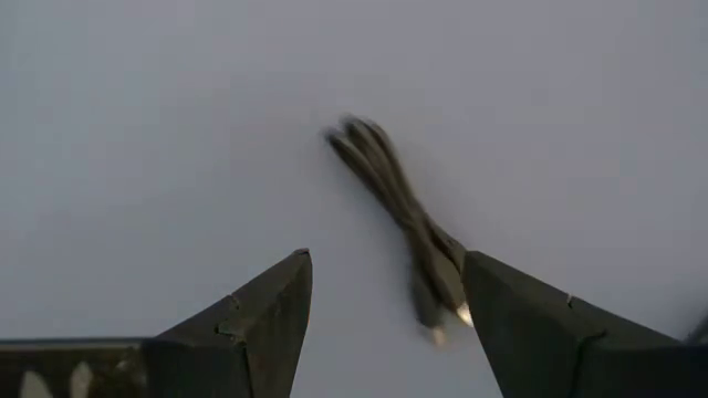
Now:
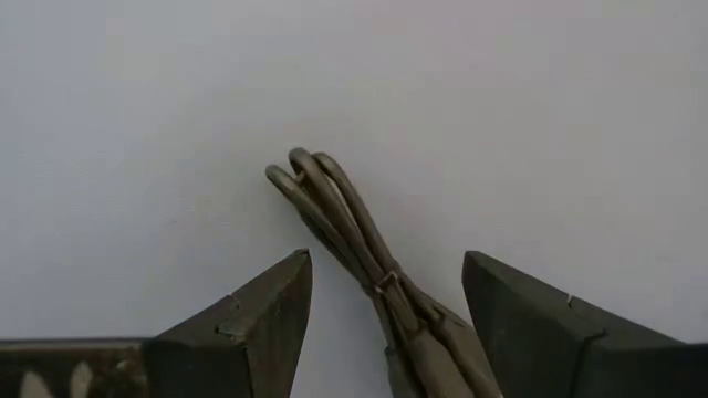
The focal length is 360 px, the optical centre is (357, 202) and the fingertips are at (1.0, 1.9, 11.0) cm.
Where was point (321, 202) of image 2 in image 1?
[369, 158]
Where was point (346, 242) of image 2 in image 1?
[384, 187]
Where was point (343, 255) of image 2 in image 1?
[381, 197]
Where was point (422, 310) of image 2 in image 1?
[438, 239]
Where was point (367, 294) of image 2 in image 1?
[397, 224]
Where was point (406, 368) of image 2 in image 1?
[425, 280]
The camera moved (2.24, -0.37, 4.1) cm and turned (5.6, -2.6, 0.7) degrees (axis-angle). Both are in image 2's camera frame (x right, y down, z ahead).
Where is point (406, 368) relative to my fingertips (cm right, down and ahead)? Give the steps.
Match in image 1: (425, 280)
Lens distortion: small
Without the rotation = (425, 280) rotated by (-5.6, 2.6, -0.7) degrees = (445, 318)
Disparity in y = 318 - 368 = -50 px
Pixels from centre = 318 - 202 = 116 px
Depth = (focal length * move down - pixels from centre * move ahead) / disparity = (360 * (-0.37) - 116 * 4.1) / (-50) = (-133.2 - 475.6) / (-50) = -608.8 / (-50) = 12.2 cm
Right of the camera = (x - centre x) * depth / focal length = (406 - 357) * 12.2 / 360 = 1.7 cm
Down from the camera = (y - centre y) * depth / focal length = (368 - 202) * 12.2 / 360 = 5.6 cm
Offset = (right, down, depth) - fingertips = (1.7, 5.6, 12.2) - (1.0, 1.9, 11.0) = (0.7, 3.7, 1.2) cm
Between the fingers? no
